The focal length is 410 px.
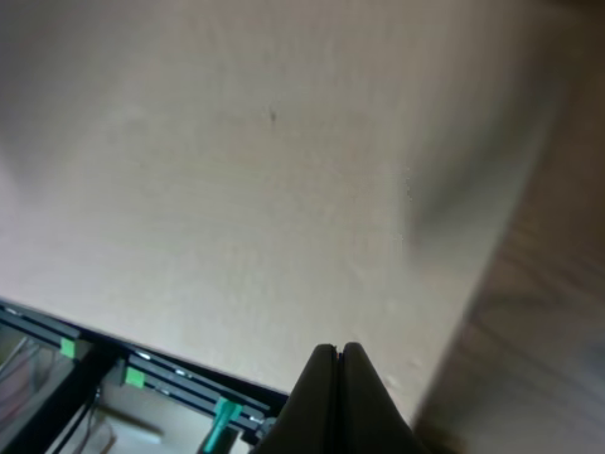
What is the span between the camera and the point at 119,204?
291 mm

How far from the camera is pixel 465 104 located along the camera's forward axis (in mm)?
197

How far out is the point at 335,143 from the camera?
0.226 metres

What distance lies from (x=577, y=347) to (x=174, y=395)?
33.4 cm

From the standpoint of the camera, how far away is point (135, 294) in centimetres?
33.9

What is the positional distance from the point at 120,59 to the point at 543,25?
0.708ft

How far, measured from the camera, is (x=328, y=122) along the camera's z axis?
0.723ft

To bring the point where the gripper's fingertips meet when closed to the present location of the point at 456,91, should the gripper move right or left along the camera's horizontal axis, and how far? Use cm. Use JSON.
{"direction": "right", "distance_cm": 6.8}

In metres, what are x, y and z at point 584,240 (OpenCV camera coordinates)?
(0.160, 0.008, 0.218)

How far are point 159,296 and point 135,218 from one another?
0.073 meters

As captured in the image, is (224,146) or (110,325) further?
(110,325)

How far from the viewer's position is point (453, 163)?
215mm

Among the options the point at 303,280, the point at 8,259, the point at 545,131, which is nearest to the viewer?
the point at 545,131

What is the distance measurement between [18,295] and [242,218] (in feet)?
0.802

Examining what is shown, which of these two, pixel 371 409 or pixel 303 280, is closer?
pixel 371 409

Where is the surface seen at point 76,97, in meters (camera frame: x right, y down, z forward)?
(-0.134, -0.077, 0.254)

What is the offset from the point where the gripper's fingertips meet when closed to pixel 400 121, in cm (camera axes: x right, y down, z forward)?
(4.3, -9.0, 11.6)

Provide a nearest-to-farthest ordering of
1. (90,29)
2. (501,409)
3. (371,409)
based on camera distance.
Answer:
(371,409), (90,29), (501,409)

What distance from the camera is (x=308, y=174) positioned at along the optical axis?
24.0 cm

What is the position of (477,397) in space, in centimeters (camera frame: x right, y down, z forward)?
(13.8, 13.5, 31.2)

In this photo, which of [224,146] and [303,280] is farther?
[303,280]

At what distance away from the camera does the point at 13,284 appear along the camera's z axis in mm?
371

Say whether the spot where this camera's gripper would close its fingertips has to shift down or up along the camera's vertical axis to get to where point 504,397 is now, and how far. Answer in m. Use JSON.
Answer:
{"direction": "down", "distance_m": 0.098}

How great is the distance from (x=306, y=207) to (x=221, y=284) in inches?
3.93

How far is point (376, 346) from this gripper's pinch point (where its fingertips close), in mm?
225

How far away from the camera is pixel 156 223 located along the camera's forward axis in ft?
0.957

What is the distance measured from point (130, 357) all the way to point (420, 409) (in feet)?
0.833
